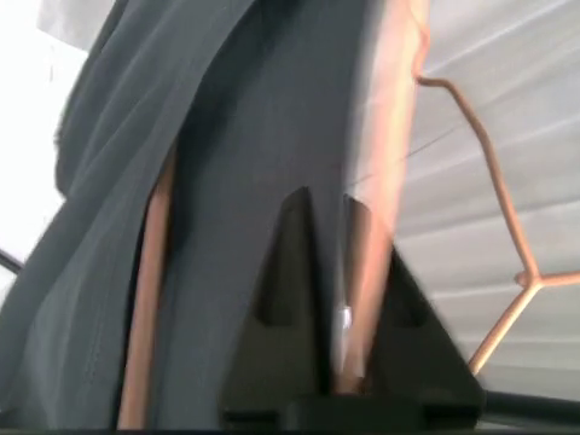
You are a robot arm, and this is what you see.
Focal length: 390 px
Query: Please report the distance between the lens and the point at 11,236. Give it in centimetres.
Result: 90.2
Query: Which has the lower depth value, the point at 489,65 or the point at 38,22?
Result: point at 489,65
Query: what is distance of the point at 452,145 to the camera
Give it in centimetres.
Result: 76.0
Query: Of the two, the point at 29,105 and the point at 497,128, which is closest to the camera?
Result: point at 497,128
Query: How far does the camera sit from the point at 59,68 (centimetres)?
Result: 105.0
